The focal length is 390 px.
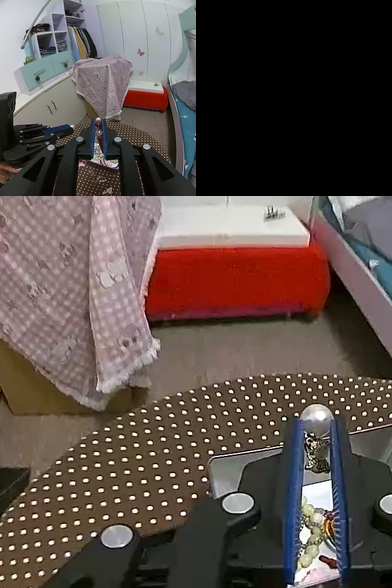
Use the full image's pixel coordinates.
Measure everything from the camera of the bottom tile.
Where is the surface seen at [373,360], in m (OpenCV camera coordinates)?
(0.676, -0.115, 1.390)

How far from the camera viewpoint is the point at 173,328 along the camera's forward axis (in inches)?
60.42

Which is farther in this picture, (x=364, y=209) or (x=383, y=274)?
(x=364, y=209)

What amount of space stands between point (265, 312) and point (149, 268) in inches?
19.71

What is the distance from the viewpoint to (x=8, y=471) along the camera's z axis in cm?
109.7

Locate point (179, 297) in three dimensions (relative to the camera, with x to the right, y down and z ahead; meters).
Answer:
(-0.066, -0.337, 1.403)

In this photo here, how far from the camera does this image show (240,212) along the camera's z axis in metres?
1.43

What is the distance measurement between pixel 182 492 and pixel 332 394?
172mm

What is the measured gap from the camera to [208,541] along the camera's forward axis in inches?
2.95

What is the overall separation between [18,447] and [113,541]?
1.23 meters

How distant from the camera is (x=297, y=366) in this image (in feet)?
4.55

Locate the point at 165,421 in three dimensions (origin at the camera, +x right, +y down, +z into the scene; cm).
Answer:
(-2.8, 2.6, 34.8)

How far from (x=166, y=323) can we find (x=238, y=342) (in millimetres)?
299

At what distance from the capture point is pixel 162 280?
1.34 metres

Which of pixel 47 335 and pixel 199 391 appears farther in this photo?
pixel 47 335

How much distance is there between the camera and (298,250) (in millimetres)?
1292

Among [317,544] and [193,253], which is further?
[193,253]

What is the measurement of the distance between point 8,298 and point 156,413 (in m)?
0.74

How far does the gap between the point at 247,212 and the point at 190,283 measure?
0.40 metres

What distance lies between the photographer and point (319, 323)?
155.0 centimetres

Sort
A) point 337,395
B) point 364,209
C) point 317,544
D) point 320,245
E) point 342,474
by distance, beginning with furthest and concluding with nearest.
point 320,245 > point 364,209 > point 337,395 > point 317,544 > point 342,474

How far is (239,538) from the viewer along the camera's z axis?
0.08m

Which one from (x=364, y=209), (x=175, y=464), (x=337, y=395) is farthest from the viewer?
(x=364, y=209)
